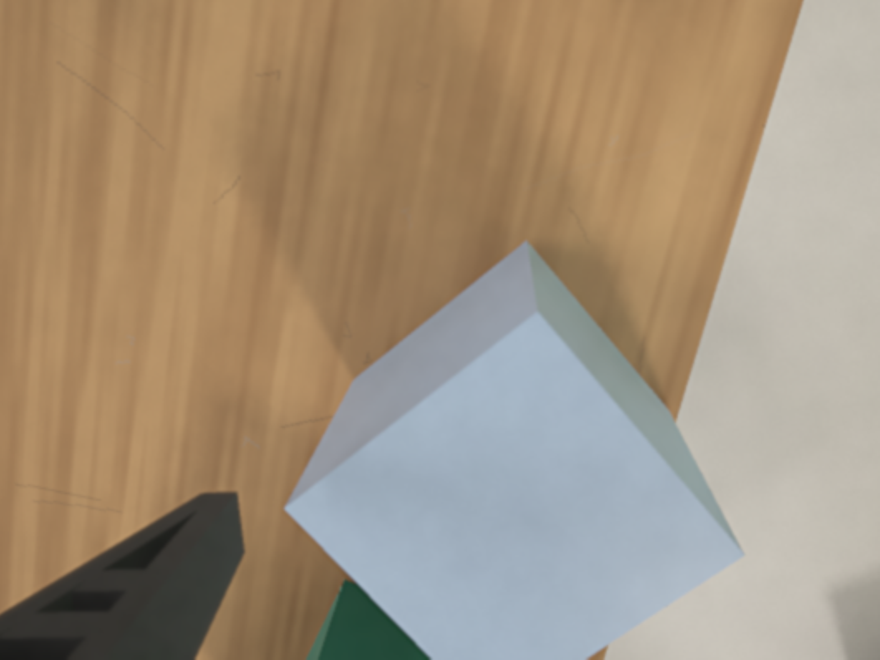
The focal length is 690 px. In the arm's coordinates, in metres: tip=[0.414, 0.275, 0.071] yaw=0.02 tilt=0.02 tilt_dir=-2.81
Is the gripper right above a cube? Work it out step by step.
Cube: at (512, 481)
Where the gripper would land: (562, 463)
Offset right in the image ~ -0.007 m
Offset up in the image ~ -0.003 m
Image right, in the arm's axes = (cos(yaw), sin(yaw)) = (cos(0.02), sin(0.02)) = (1.000, 0.020)
Image up, in the arm's axes = (-sin(yaw), cos(yaw)) = (-0.020, 1.000)
Move = offset right * image right + offset up * image up = -0.007 * (1.000, 0.020) + (-0.003) * (-0.020, 1.000) = (-0.007, -0.003) m
New position = tip + move = (0.414, 0.275) + (-0.007, -0.003) = (0.407, 0.272) m
Distance to move = sqrt((-0.007)**2 + (-0.003)**2) = 0.008 m
Lined up (within 0.02 m)? 0.008 < 0.02, so yes
